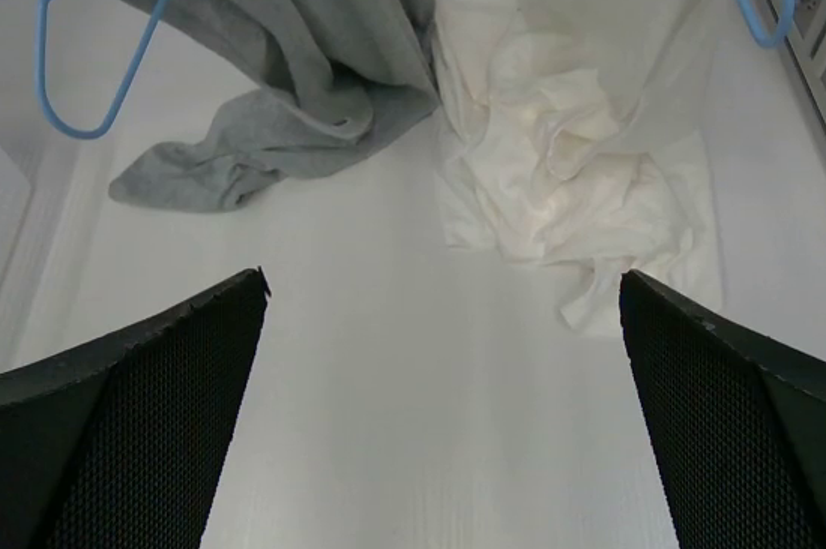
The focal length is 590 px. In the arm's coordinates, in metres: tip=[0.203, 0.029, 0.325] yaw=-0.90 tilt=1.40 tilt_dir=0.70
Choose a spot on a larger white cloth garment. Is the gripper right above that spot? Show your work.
Larger white cloth garment: at (572, 134)
Where the gripper would land: (529, 443)
Offset right in the image ≈ 0.052 m
Offset up in the image ≈ 0.202 m
Image right, in the arm's axes = (cos(yaw), sin(yaw)) = (cos(-0.90), sin(-0.90)) = (0.622, -0.783)
Image up, in the arm's axes = (-sin(yaw), cos(yaw)) = (0.783, 0.622)
Move = offset right × image right + offset up × image up = 0.052 × (0.622, -0.783) + 0.202 × (0.783, 0.622) = (0.191, 0.085) m
Target = tip + move = (0.203, 0.029) + (0.191, 0.085) = (0.394, 0.114) m
Distance to move = √(0.191² + 0.085²) = 0.209 m
Lined up (within 0.02 m)? 0.209 ≥ 0.02, so no
